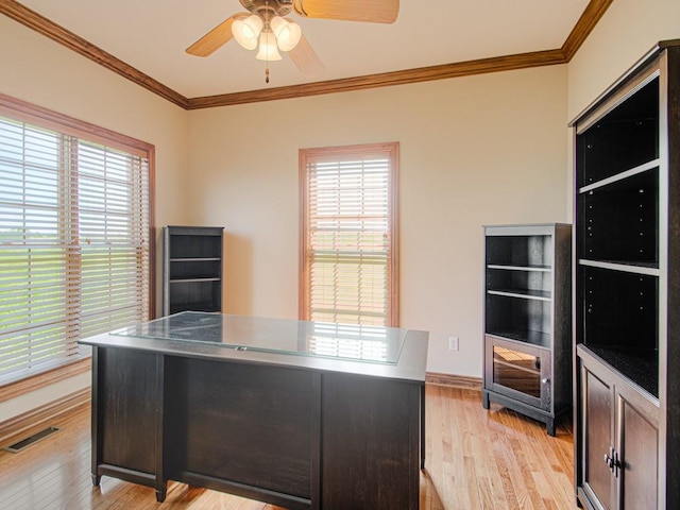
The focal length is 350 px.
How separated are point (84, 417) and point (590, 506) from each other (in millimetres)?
3458

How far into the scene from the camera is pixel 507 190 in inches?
127

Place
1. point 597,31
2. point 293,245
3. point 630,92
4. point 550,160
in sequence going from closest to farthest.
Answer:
point 630,92 → point 597,31 → point 550,160 → point 293,245

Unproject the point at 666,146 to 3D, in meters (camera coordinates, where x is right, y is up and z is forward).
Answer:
(1.04, 0.35, 1.12)

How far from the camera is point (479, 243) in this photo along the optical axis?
3303 mm

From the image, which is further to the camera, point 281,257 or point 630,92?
point 281,257

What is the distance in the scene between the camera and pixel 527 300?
312 cm

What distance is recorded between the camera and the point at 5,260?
2494mm

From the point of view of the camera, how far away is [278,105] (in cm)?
387

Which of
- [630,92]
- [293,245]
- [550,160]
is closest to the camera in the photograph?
[630,92]

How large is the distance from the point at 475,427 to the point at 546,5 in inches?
122

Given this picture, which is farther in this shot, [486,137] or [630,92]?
[486,137]

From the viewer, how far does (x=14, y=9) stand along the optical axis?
8.04 feet

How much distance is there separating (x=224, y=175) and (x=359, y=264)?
1882 millimetres

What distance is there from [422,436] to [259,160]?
123 inches

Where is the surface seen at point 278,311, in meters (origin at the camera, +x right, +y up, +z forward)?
(-0.67, -0.63, 3.90)

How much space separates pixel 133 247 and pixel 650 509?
4.06m

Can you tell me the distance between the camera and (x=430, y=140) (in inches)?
134

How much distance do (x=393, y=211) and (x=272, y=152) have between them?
152cm

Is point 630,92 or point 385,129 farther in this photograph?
point 385,129

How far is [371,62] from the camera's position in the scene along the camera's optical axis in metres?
3.25

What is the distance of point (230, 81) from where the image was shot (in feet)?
12.0

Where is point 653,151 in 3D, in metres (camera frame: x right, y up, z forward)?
(1.53, 0.51, 1.72)
